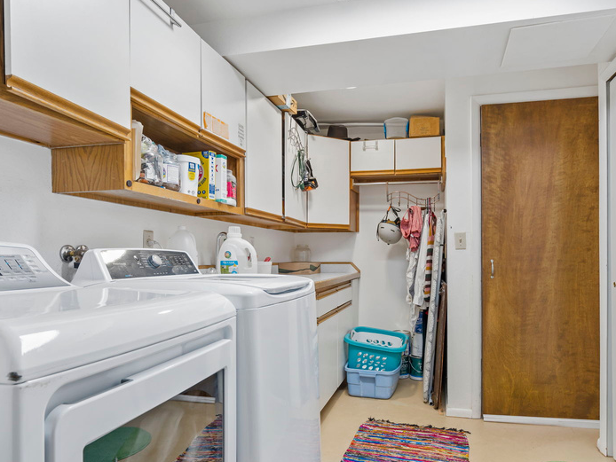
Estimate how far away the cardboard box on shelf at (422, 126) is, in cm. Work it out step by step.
Opposite edges: (408, 126), (440, 126)
True size ≈ 26.1 cm
Size in the image = 440 − 408 = 32 px
Focal length ≈ 430 px
Depth = focal length × true size / size in the image = 430 × 26.1 / 32 = 350.7 cm
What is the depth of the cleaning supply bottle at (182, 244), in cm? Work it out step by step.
Opposite edges: (167, 242), (198, 262)
True size ≈ 16.6 cm
Size in the image = √((198 − 167)² + (262 − 242)²) = 37 px
Depth = focal length × true size / size in the image = 430 × 16.6 / 37 = 192.9 cm
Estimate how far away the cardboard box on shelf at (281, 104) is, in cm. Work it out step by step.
Opposite edges: (271, 95), (294, 114)
True size ≈ 18.9 cm
Size in the image = √((294 − 271)² + (114 − 95)²) = 30 px
Depth = focal length × true size / size in the image = 430 × 18.9 / 30 = 270.9 cm
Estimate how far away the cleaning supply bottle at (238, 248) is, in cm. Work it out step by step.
Opposite edges: (236, 225), (236, 273)
True size ≈ 23.0 cm
Size in the image = 273 − 225 = 48 px
Depth = focal length × true size / size in the image = 430 × 23.0 / 48 = 206.0 cm
